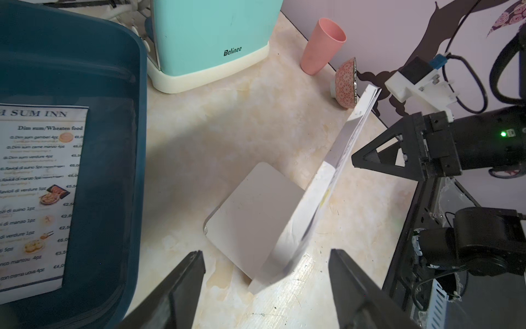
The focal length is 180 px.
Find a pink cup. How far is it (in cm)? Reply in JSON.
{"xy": [326, 42], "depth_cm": 42.4}
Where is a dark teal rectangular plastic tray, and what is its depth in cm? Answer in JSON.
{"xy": [74, 59], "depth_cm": 25.1}
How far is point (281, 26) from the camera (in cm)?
55.7
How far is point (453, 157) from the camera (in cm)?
18.8
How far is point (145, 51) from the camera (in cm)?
25.4
